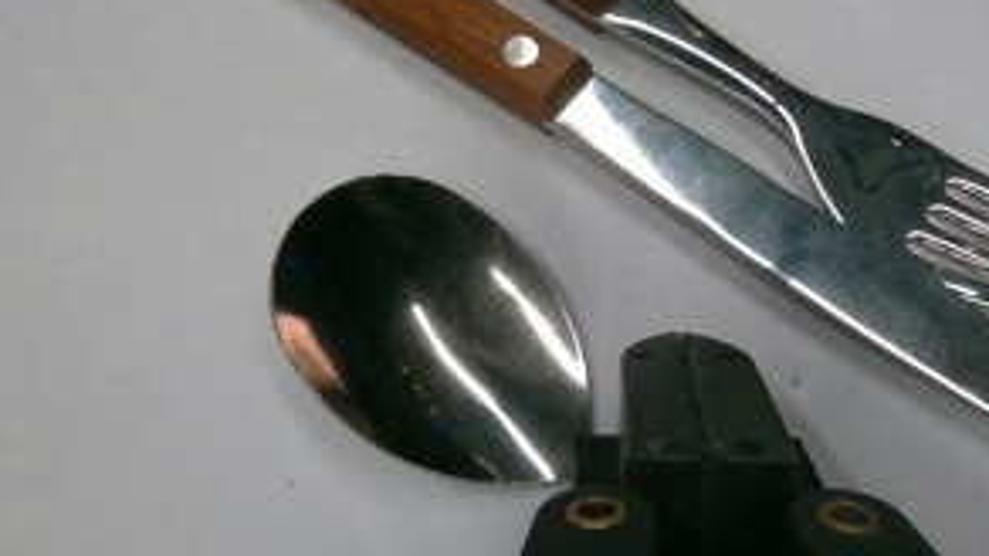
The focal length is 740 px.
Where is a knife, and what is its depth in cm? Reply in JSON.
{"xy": [851, 279], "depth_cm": 11.5}
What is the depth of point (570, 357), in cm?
11.3
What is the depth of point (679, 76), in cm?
12.9
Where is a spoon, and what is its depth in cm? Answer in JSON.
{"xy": [418, 313], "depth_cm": 11.3}
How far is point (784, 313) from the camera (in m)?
0.12
